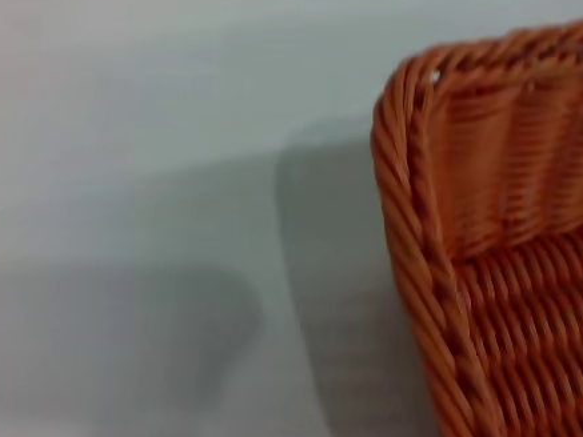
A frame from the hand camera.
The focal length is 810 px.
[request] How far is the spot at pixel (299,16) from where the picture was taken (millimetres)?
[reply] 411
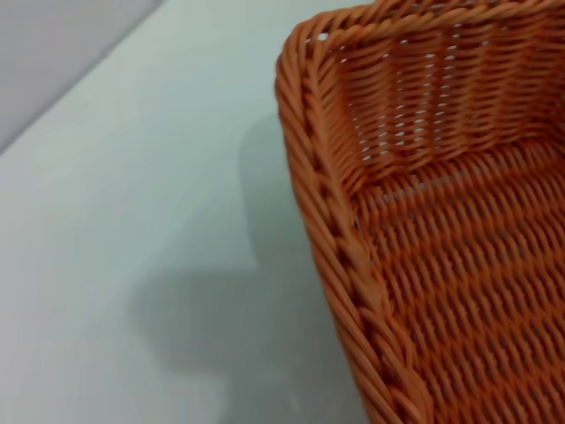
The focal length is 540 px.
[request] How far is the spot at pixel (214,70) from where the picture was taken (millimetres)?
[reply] 393
